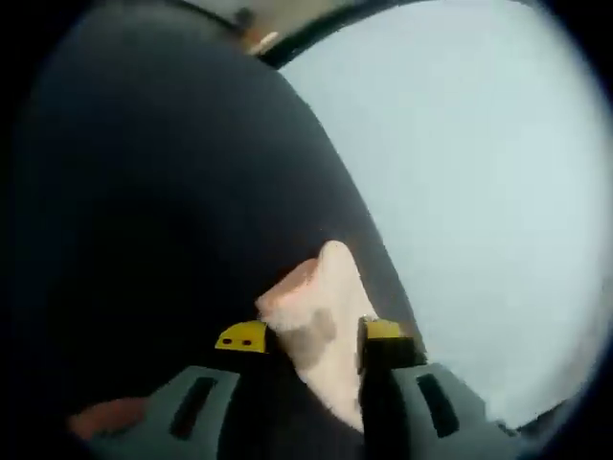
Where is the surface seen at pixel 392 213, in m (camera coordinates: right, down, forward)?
(0.230, -0.052, 0.547)

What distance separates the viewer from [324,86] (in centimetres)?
48.9

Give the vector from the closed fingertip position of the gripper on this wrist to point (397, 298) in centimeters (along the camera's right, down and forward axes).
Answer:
(21.9, 11.8, 33.2)

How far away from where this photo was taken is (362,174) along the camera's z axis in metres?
0.544

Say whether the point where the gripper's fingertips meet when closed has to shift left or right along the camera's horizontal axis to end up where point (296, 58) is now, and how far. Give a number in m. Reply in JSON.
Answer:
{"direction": "left", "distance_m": 0.047}

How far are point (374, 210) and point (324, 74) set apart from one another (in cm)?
44.3

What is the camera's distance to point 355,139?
516 mm

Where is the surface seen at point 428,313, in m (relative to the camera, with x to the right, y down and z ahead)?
(0.417, 0.294, 0.592)

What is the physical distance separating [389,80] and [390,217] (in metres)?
0.403

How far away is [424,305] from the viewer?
0.590 metres

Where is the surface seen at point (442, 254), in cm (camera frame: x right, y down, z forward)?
(39.8, 7.0, 52.0)

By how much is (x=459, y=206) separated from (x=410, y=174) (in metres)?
0.174

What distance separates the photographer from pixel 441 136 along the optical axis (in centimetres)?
42.3

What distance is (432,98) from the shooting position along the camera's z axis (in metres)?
0.392

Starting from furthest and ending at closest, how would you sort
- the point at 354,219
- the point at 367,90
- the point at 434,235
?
the point at 434,235
the point at 367,90
the point at 354,219

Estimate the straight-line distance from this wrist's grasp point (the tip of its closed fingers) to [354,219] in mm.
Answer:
290

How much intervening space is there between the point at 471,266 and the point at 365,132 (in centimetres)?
52.8

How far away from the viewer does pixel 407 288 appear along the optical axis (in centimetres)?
59.7

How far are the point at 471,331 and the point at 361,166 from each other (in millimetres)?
754

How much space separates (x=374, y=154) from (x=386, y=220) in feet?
0.629

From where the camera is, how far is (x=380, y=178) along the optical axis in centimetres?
52.8

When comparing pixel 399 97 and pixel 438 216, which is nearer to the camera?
pixel 399 97

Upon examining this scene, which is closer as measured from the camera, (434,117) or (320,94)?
(434,117)

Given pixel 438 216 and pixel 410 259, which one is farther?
pixel 410 259

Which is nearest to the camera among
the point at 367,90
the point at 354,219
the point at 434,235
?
the point at 354,219

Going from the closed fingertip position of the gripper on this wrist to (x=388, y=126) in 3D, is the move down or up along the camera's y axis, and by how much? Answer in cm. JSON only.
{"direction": "up", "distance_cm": 33.7}

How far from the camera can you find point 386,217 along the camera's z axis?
55.6 centimetres
